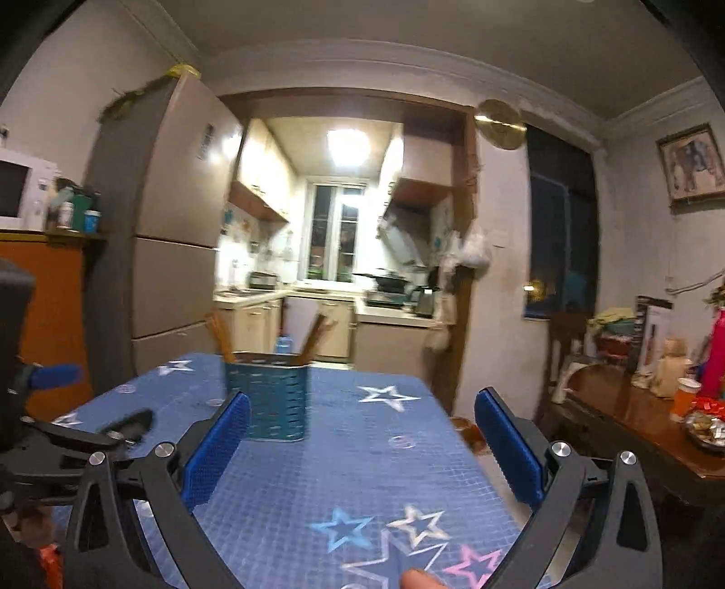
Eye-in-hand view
Input: What is the distance between the camera and the fridge located at <177, 218>? Roughly is fine. Spell it out.
Output: Eighty-eight centimetres.
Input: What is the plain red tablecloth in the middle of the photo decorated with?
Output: The tablecloth is blue rather than plain red, and it is decorated with stars.
Input: Determine the distance from the fridge located at <177, 218> to the surface at <567, 149>. Roughly is fine. Spell it out.
Output: Two hundred fifty centimetres.
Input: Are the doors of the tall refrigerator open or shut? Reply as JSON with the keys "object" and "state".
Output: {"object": "refrigerator doors", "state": "shut"}
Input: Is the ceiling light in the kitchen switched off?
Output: No, the kitchen ceiling light is on and shining brightly.
Input: What is the depth value of the surface at <446, 308>? Roughly is fine. Spell it out.
Output: One hundred forty-nine centimetres.
Input: What is the distance between the camera and the surface at <568, 428>? Roughly is fine. Spell it out.
Output: One hundred eight centimetres.
